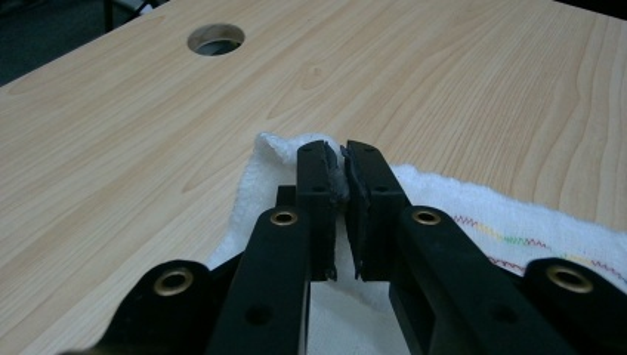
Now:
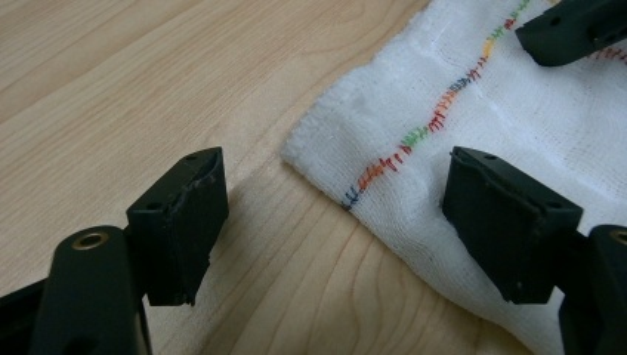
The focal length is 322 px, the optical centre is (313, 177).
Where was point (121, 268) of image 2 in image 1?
on the gripper
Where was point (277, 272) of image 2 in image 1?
out of view
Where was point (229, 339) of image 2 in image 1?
out of view
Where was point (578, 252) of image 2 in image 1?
on the gripper
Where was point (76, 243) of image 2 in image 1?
on the gripper
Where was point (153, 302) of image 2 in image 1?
on the gripper
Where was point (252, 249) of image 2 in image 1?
out of view
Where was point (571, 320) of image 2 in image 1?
on the gripper
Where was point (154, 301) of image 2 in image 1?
on the gripper
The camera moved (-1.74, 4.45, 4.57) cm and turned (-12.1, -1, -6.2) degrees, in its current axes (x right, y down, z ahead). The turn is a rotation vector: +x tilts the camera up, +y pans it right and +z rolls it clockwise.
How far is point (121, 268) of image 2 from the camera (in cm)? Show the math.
Match in image 1: it moves with the camera, so can't triangulate
Depth by eye ≈ 5.6 cm
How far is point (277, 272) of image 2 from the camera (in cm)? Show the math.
Match in image 1: out of view, so can't triangulate
Depth by eye ≈ 9.7 cm
